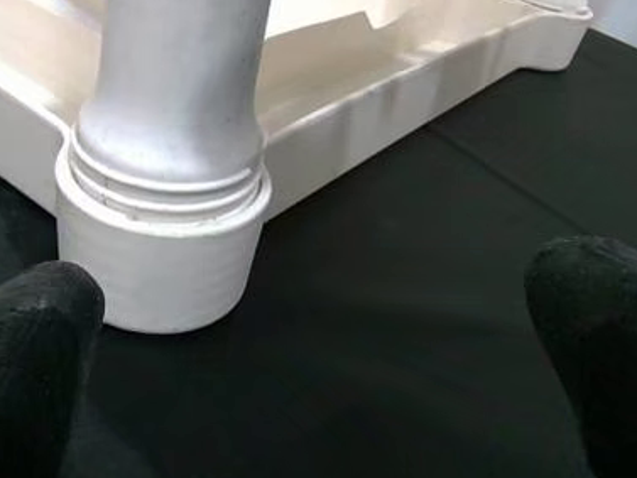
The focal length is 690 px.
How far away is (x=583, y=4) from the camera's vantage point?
42.2 centimetres

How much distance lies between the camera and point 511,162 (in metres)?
0.326

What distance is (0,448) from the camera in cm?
6.7

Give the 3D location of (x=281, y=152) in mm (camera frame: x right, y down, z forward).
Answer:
(-11, -26, 206)

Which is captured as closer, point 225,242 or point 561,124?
point 225,242

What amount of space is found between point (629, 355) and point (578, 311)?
11mm

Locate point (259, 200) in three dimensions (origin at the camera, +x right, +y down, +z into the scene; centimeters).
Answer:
(-1.5, -1.0, 17.7)

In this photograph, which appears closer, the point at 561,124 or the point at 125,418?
the point at 125,418

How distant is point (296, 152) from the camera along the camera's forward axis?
0.710 feet

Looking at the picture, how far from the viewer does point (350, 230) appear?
0.247 metres

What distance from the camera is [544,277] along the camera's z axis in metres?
0.099

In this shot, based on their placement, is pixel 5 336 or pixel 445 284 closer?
pixel 5 336

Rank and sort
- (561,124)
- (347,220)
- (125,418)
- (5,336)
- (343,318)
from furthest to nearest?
1. (561,124)
2. (347,220)
3. (343,318)
4. (125,418)
5. (5,336)

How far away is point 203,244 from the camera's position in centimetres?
16.6

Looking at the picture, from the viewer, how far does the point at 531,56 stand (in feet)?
1.386

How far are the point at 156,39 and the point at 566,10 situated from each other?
344mm

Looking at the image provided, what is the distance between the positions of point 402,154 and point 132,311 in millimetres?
165

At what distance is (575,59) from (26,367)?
479 millimetres

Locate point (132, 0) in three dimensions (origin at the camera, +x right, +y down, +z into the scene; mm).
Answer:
(-39, -50, 139)

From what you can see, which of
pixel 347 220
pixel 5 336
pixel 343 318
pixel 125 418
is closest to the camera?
pixel 5 336

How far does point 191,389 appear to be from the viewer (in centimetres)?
17.2

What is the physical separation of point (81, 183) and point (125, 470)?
66 millimetres

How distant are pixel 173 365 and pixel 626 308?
121 millimetres
